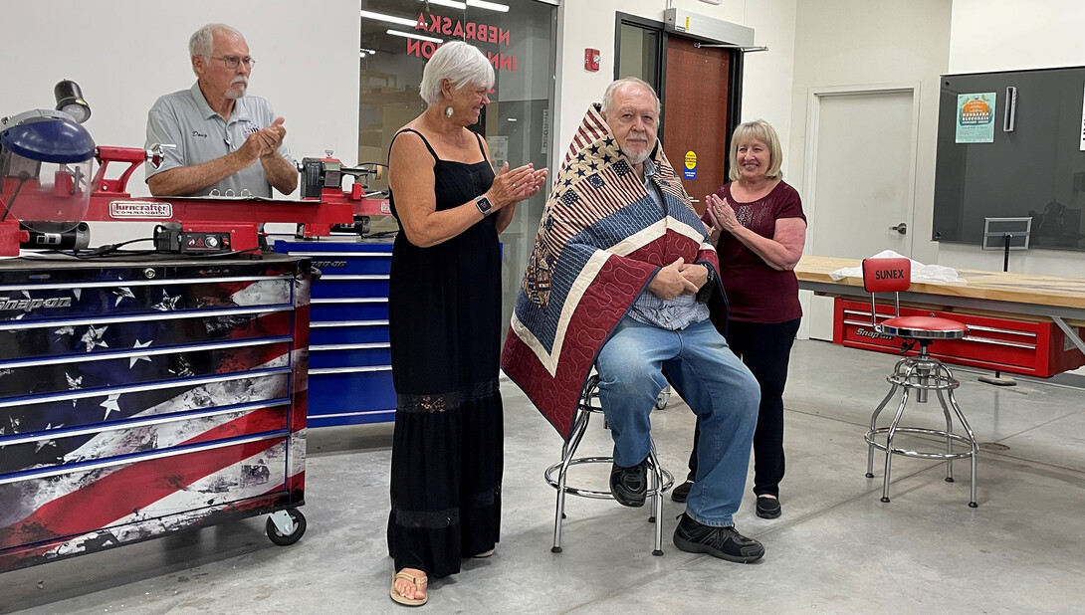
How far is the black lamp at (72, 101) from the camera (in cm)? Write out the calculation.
Endpoints: (61, 80), (82, 124)
Real size ≈ 15.6 cm
Size in pixels = sqrt((82 - 61)^2 + (124 - 80)^2) = 49 px
Focal length ≈ 940 px
Depth = focal length * real size / size in pixels = 940 * 15.6 / 49 = 299.3 cm
